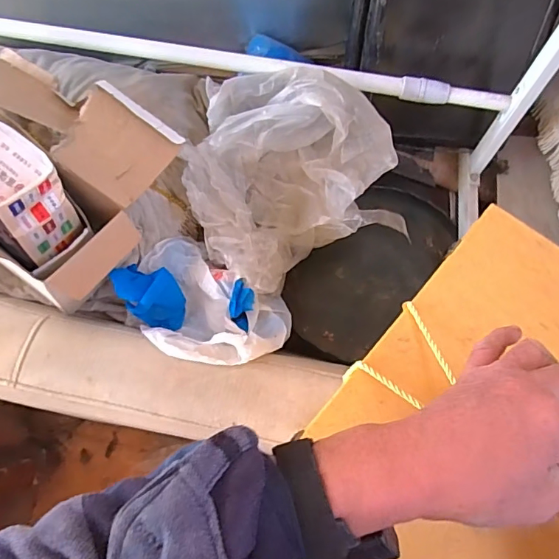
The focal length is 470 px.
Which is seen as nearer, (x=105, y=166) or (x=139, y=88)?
(x=105, y=166)

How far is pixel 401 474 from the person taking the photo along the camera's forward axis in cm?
25.7

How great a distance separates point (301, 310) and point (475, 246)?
42.5cm

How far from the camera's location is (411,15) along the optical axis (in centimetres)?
75.9

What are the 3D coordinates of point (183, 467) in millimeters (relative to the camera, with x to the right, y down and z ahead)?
(-49, 96, 244)

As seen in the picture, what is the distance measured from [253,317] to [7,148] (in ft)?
1.35

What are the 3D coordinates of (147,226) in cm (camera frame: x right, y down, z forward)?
(-22.9, -9.2, 81.6)

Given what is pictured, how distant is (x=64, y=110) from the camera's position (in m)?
0.78

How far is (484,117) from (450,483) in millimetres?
801

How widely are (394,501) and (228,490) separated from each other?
0.09 meters

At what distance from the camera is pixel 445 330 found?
46.3 cm

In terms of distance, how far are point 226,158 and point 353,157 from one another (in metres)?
0.21

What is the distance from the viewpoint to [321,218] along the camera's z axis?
0.78 meters

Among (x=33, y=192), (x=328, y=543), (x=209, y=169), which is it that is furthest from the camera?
(x=209, y=169)

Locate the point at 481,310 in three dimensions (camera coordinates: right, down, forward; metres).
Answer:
(0.205, 0.031, 0.479)

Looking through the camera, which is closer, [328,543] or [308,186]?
[328,543]

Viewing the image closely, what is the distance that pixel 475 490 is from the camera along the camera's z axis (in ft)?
0.84

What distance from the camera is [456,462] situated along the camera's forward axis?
0.849 feet

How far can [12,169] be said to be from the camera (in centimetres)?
60.5

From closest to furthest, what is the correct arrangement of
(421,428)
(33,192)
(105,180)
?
(421,428) → (33,192) → (105,180)

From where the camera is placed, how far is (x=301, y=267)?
0.89 metres

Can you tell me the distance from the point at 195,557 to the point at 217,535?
1.4cm

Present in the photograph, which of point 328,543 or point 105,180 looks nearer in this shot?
point 328,543
